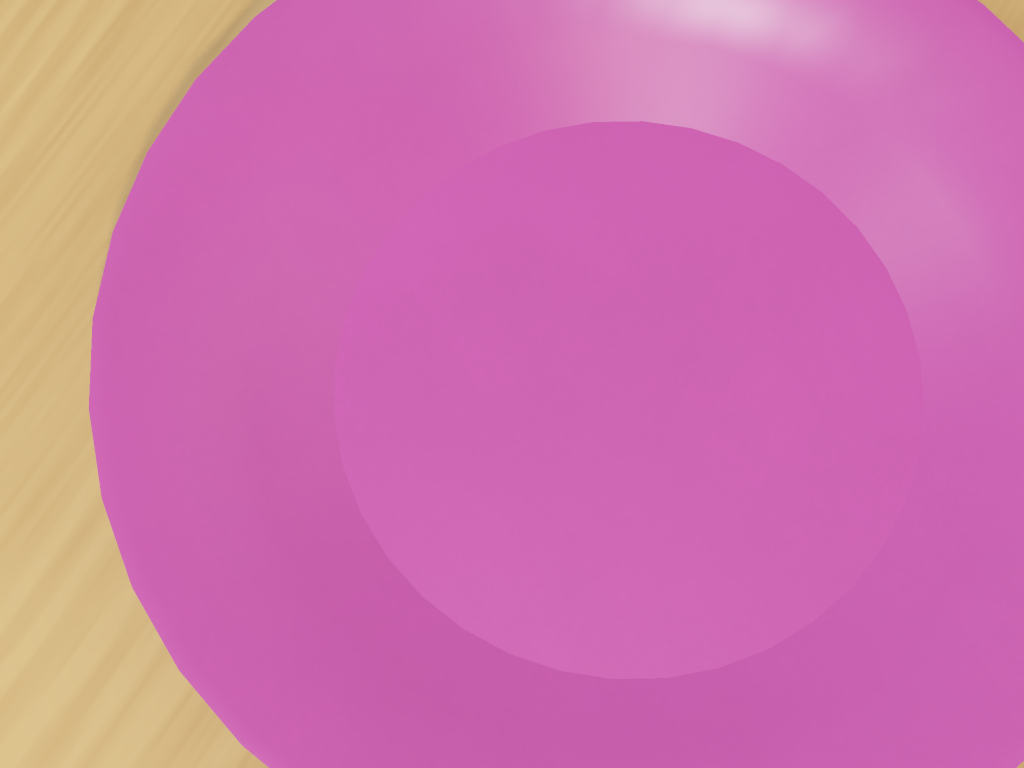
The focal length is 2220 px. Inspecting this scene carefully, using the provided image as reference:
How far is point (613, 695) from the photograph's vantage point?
36.4 cm

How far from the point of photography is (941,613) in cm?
36.4

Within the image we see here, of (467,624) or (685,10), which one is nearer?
(467,624)

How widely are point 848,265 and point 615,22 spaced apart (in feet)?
0.198

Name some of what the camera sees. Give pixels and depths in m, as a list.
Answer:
- plate (582, 384): 0.383 m

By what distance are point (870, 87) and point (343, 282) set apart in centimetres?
9.9

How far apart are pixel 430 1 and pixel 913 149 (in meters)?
0.089

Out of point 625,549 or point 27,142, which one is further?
point 27,142

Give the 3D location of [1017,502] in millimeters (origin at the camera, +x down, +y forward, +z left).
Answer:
(20, 368, -84)

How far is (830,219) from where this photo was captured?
39.3 cm

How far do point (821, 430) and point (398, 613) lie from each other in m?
0.079

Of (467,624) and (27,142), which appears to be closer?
(467,624)

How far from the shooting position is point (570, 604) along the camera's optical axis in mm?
370

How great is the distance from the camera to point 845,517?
0.375 metres

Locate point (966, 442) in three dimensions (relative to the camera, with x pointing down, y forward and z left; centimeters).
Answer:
(1.0, 37.7, -7.7)

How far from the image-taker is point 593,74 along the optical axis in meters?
0.399

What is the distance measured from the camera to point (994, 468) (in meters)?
0.373

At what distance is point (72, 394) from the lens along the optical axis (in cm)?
38.6
